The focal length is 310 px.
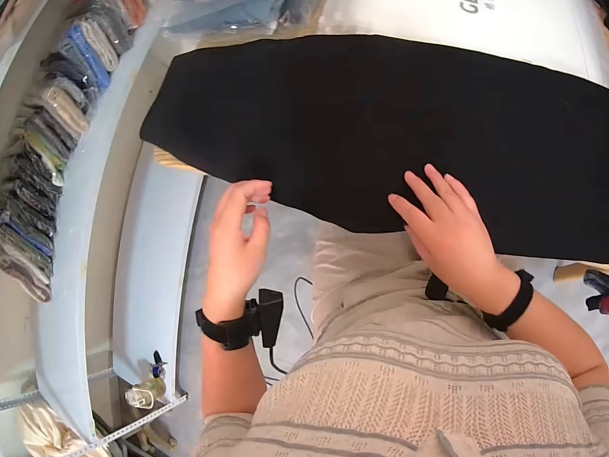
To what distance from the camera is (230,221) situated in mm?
299

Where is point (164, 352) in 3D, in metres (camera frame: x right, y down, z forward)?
(-0.611, 0.520, 1.138)

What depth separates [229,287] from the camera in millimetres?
306

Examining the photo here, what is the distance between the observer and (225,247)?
0.302 m

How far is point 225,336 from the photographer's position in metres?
0.310

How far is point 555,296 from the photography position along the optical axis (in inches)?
34.19

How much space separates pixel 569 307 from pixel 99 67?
1.920 meters

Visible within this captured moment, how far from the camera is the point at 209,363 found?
1.065 ft

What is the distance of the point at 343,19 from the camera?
0.366m

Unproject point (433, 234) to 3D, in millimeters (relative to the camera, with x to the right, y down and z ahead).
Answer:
(131, 7, 295)

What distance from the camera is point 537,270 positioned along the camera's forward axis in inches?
33.11

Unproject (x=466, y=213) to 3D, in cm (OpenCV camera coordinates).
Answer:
(17.0, -1.5, 29.1)

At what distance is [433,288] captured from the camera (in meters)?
0.406

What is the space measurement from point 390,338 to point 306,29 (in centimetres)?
41.9

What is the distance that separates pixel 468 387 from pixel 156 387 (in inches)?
51.77

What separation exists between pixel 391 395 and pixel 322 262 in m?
0.405

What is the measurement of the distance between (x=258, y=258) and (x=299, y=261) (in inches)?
33.46

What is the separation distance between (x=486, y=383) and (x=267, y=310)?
24.3 cm
